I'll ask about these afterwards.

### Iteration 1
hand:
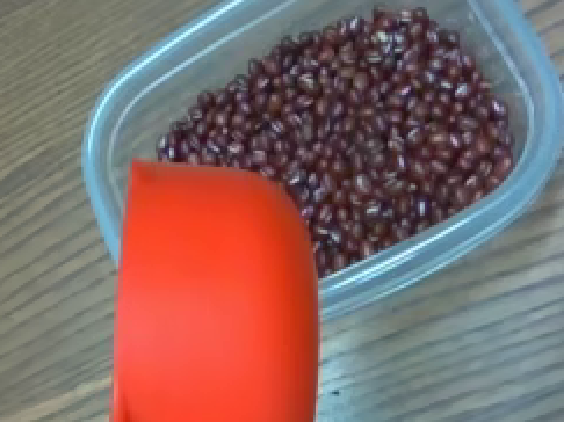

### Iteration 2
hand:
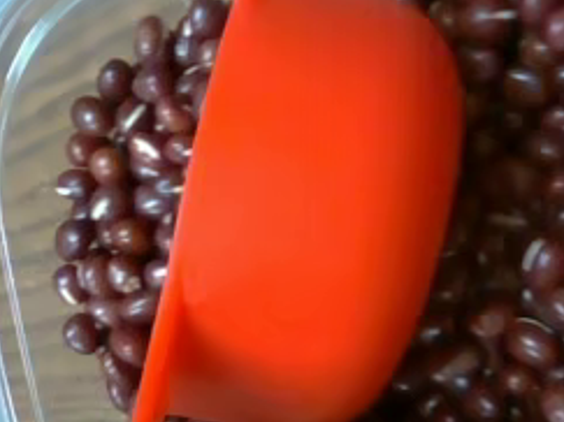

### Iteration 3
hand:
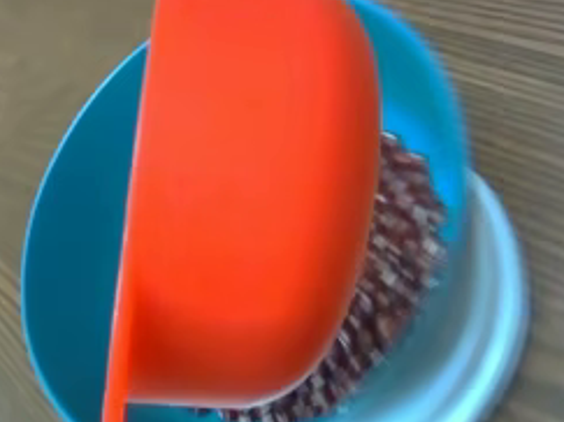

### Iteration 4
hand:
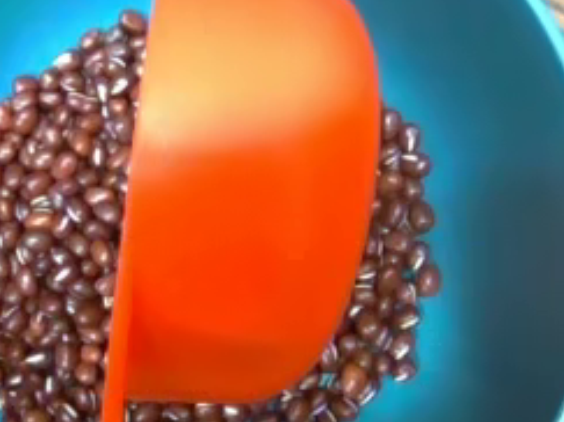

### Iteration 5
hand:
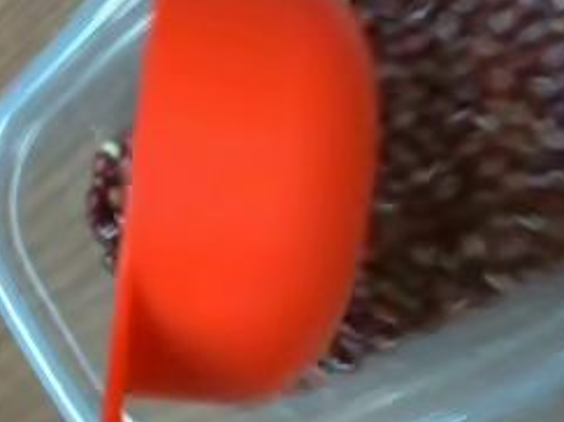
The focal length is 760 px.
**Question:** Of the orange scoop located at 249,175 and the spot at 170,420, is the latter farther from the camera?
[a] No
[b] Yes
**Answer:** b

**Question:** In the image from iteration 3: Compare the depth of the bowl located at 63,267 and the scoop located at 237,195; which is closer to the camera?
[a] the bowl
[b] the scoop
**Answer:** b

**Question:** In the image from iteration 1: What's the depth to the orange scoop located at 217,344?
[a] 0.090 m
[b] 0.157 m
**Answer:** a

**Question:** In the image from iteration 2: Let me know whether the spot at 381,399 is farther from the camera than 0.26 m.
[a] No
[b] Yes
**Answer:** a

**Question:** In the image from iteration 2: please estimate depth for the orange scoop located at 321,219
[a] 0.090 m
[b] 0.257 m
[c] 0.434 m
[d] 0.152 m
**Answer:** a

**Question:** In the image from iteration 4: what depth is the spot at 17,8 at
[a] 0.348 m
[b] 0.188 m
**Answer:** b

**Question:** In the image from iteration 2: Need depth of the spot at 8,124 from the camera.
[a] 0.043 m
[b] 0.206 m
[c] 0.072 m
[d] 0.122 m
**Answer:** b

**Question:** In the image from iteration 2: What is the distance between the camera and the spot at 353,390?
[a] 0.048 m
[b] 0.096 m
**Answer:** b

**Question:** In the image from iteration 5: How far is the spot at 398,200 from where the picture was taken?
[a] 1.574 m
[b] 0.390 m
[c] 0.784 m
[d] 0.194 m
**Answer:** d

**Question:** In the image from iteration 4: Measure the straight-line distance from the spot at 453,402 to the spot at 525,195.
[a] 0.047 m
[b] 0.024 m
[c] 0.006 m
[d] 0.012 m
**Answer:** a

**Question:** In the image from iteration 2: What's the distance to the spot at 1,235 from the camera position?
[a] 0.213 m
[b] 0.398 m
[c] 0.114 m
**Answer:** a

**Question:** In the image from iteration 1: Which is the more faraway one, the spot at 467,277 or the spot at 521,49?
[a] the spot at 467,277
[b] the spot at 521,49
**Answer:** a

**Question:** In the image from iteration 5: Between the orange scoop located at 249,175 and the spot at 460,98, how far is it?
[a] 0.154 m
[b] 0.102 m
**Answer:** b

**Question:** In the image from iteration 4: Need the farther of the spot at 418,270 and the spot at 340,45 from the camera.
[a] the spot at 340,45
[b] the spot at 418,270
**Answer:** b

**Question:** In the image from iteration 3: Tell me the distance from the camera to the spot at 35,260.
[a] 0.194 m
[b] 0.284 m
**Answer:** b

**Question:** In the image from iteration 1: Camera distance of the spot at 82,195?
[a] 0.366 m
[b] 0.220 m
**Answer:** a

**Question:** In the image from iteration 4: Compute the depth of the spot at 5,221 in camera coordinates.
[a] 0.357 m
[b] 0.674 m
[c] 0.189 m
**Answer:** c

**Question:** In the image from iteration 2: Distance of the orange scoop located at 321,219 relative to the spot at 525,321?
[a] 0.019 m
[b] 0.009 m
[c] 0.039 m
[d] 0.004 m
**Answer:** c

